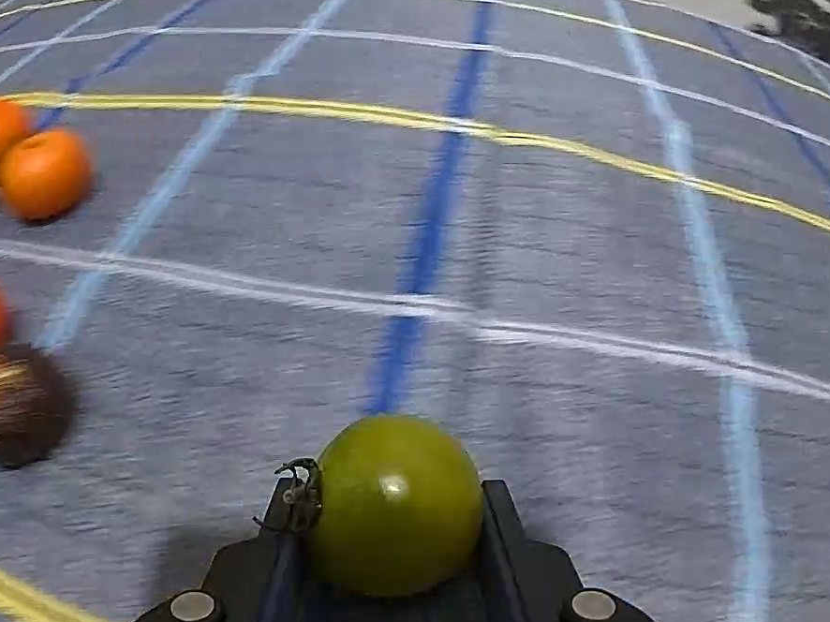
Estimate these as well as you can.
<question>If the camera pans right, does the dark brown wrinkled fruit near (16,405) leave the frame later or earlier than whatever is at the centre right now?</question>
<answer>earlier</answer>
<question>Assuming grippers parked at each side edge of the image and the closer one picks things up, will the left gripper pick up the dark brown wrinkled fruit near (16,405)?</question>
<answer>yes</answer>
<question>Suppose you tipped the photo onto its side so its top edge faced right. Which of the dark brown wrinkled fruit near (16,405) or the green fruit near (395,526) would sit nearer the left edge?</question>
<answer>the green fruit</answer>
